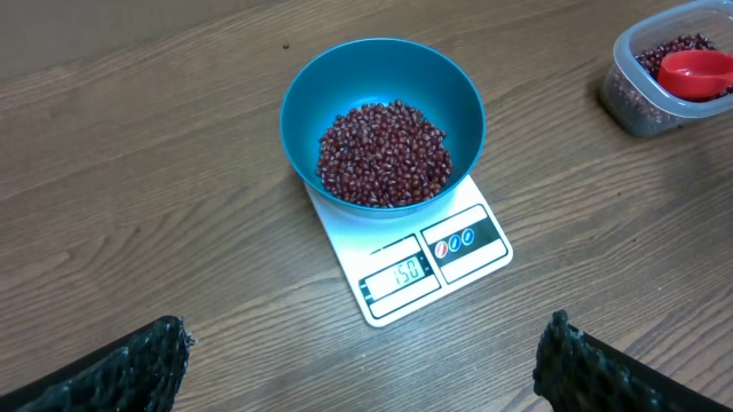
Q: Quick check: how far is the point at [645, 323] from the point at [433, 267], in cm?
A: 20.2 cm.
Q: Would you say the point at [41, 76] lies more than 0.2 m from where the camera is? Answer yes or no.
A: Yes.
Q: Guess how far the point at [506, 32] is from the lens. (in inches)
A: 18.8 in.
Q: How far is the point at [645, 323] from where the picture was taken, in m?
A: 0.339 m.
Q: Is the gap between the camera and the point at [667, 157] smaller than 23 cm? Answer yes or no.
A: No.
